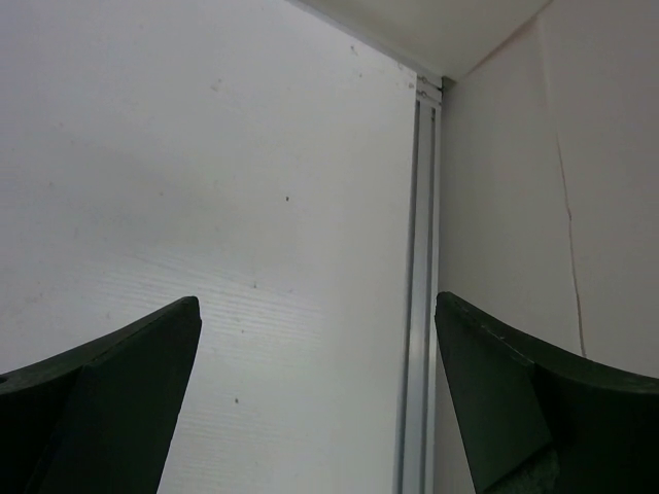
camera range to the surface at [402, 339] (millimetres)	459
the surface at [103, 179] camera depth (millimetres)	360
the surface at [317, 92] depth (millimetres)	511
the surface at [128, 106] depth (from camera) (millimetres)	391
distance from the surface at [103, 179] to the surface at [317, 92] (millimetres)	275
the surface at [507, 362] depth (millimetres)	87
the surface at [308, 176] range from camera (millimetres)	465
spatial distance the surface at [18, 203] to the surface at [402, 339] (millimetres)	384
